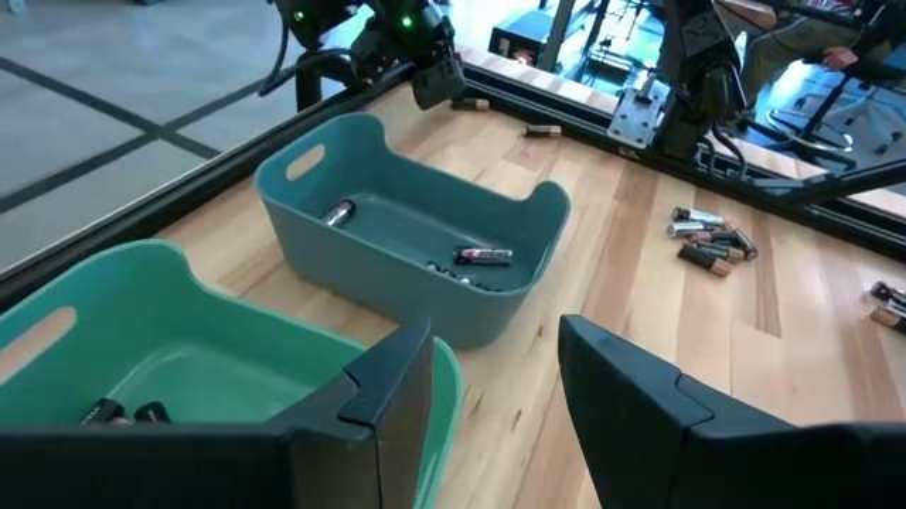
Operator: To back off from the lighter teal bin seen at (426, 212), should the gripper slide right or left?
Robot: right
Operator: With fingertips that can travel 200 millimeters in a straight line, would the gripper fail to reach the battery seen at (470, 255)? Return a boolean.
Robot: true
